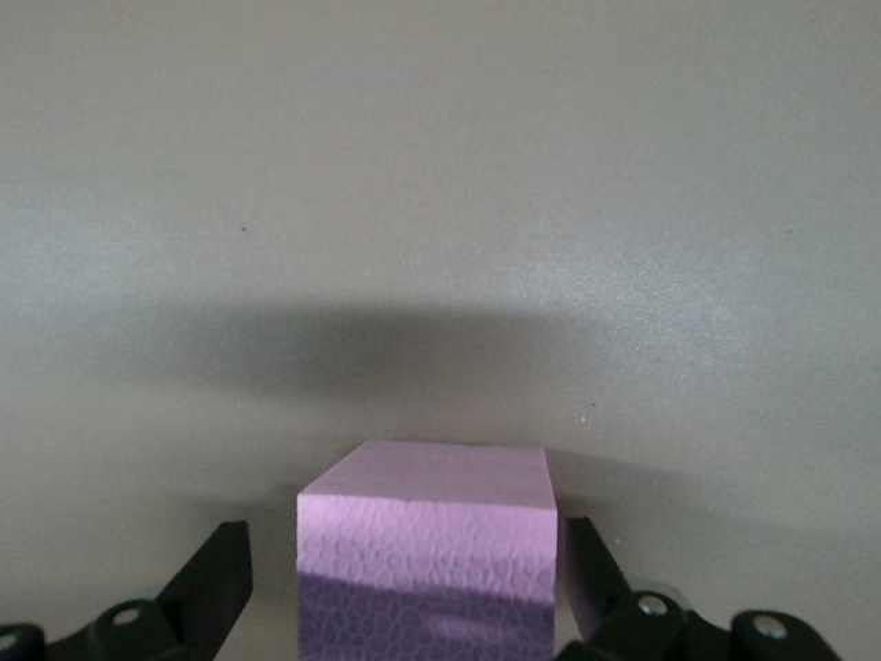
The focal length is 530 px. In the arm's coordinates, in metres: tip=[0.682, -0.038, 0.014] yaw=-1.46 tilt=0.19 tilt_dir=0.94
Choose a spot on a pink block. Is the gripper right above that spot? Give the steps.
Pink block: pixel (428, 543)
Going straight down, the gripper lands at: (408, 526)
Gap right in the picture ≈ 0.013 m
Gap up in the picture ≈ 0.012 m, ignoring height (the point only appears below the landing spot because of the viewpoint)
Picture right, in the arm's axes = (cos(yaw), sin(yaw)) = (cos(-1.46), sin(-1.46)) = (0.111, -0.994)
Picture up, in the arm's axes = (-sin(yaw), cos(yaw)) = (0.994, 0.111)
Move = gap right × picture right + gap up × picture up = 0.013 × (0.111, -0.994) + 0.012 × (0.994, 0.111) = (0.013, -0.012) m
Goal = tip + move = (0.682, -0.038) + (0.013, -0.012) = (0.695, -0.050) m
Distance to move = √(0.013² + (-0.012)²) = 0.018 m
Lined up (within 0.02 m)? 0.018 < 0.02, so yes
